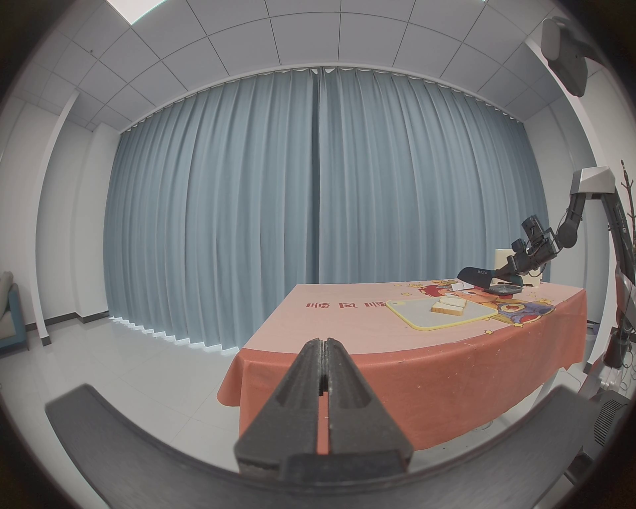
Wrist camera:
- Which lies at the greater depth: the surface at x=281, y=360 or the surface at x=410, y=310? Reply in plain English.
- Checking the surface at x=281, y=360 against the surface at x=410, y=310, the farther from the camera turns out to be the surface at x=410, y=310.
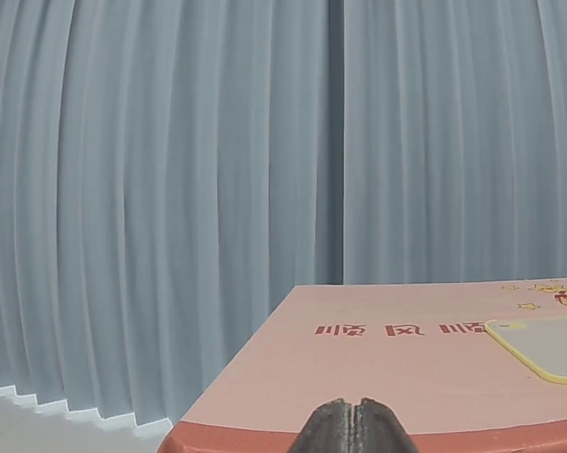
- Which lies at the greater depth: the surface at x=68, y=99 or the surface at x=345, y=82? Reply in plain English.
- Checking the surface at x=68, y=99 against the surface at x=345, y=82, the farther from the camera turns out to be the surface at x=68, y=99.
